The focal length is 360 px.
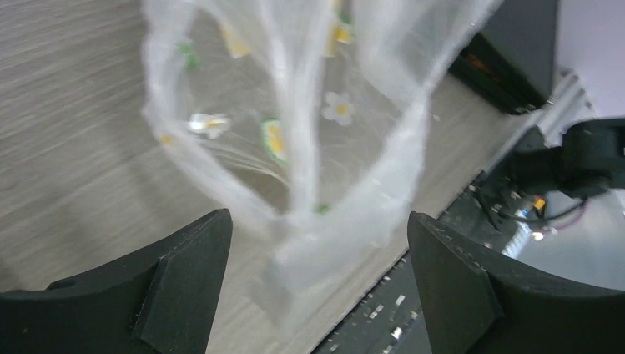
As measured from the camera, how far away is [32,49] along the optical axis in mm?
265

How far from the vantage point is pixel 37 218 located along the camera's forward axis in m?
0.253

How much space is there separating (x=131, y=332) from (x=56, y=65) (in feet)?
0.899

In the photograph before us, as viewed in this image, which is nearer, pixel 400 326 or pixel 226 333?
pixel 226 333

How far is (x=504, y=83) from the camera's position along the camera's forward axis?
47.0 centimetres

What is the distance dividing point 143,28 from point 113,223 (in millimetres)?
162

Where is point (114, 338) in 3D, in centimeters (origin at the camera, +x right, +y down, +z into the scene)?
(-3.7, 3.0, 6.8)

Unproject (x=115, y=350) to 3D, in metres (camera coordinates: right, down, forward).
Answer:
(-0.037, 0.033, 0.069)

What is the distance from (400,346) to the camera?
37.9cm

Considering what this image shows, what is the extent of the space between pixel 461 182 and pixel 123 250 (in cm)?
39.1

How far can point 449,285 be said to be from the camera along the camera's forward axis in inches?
3.91

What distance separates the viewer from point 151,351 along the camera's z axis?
8.2 cm

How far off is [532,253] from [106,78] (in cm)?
57.1

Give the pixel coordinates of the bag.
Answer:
[321,246]

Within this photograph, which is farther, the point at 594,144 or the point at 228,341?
the point at 594,144

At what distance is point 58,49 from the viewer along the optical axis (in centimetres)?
27.3

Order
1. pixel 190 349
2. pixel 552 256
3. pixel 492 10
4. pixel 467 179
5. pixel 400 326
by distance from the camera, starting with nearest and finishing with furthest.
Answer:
pixel 190 349 < pixel 400 326 < pixel 492 10 < pixel 467 179 < pixel 552 256

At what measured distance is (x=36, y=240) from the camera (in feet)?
0.824
